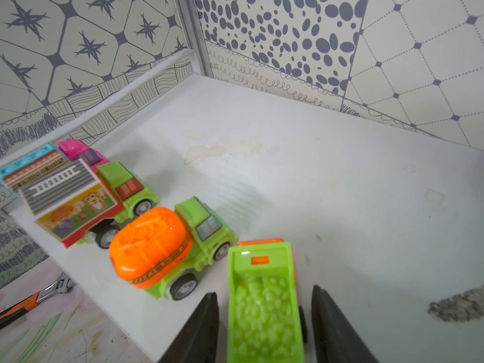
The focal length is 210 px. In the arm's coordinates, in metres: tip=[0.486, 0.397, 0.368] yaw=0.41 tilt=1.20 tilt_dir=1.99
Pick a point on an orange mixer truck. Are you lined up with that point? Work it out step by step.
Orange mixer truck: pixel (159, 245)
Going straight down, the gripper lands at: (264, 302)
Gap right in the image ≈ -0.042 m
Gap up in the image ≈ 0.013 m
Image right, in the arm's axes = (cos(yaw), sin(yaw)) = (cos(0.41), sin(0.41)) = (0.917, 0.399)
Image up, in the arm's axes = (-sin(yaw), cos(yaw)) = (-0.399, 0.917)
Move = gap right · image right + gap up · image up = -0.042 · (0.917, 0.399) + 0.013 · (-0.399, 0.917) = (-0.044, -0.005) m
Target = tip + move = (0.486, 0.397) + (-0.044, -0.005) = (0.442, 0.392) m
Length of the move = √((-0.044)² + (-0.005)²) = 0.044 m
Lined up (within 0.02 m)? 0.044 ≥ 0.02, so no
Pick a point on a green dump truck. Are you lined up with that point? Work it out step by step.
Green dump truck: pixel (263, 308)
Going straight down, the gripper lands at: (264, 302)
Gap right in the image ≈ -0.001 m
Gap up in the image ≈ -0.006 m
Image right, in the arm's axes = (cos(yaw), sin(yaw)) = (cos(0.41), sin(0.41)) = (0.917, 0.399)
Image up, in the arm's axes = (-sin(yaw), cos(yaw)) = (-0.399, 0.917)
Move = gap right · image right + gap up · image up = -0.001 · (0.917, 0.399) + (-0.006) · (-0.399, 0.917) = (0.001, -0.006) m
Target = tip + move = (0.486, 0.397) + (0.001, -0.006) = (0.487, 0.391) m
Length of the move = √(0.001² + (-0.006)²) = 0.006 m
Lined up (within 0.02 m)? 0.006 < 0.02, so yes
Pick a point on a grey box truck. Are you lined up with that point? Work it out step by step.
Grey box truck: pixel (70, 198)
Going straight down, the gripper lands at: (264, 302)
Gap right in the image ≈ -0.090 m
Gap up in the image ≈ 0.034 m
Image right, in the arm's axes = (cos(yaw), sin(yaw)) = (cos(0.41), sin(0.41)) = (0.917, 0.399)
Image up, in the arm's axes = (-sin(yaw), cos(yaw)) = (-0.399, 0.917)
Move = gap right · image right + gap up · image up = -0.090 · (0.917, 0.399) + 0.034 · (-0.399, 0.917) = (-0.096, -0.005) m
Target = tip + move = (0.486, 0.397) + (-0.096, -0.005) = (0.390, 0.392) m
Length of the move = √((-0.096)² + (-0.005)²) = 0.096 m
Lined up (within 0.02 m)? 0.096 ≥ 0.02, so no
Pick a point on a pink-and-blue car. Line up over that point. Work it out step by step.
Pink-and-blue car: pixel (44, 156)
Going straight down, the gripper lands at: (264, 302)
Gap right in the image ≈ -0.130 m
Gap up in the image ≈ 0.067 m
Image right, in the arm's axes = (cos(yaw), sin(yaw)) = (cos(0.41), sin(0.41)) = (0.917, 0.399)
Image up, in the arm's axes = (-sin(yaw), cos(yaw)) = (-0.399, 0.917)
Move = gap right · image right + gap up · image up = -0.130 · (0.917, 0.399) + 0.067 · (-0.399, 0.917) = (-0.146, 0.010) m
Target = tip + move = (0.486, 0.397) + (-0.146, 0.010) = (0.340, 0.407) m
Length of the move = √((-0.146)² + 0.010²) = 0.146 m
Lined up already (within 0.02 m)? 0.146 ≥ 0.02, so no
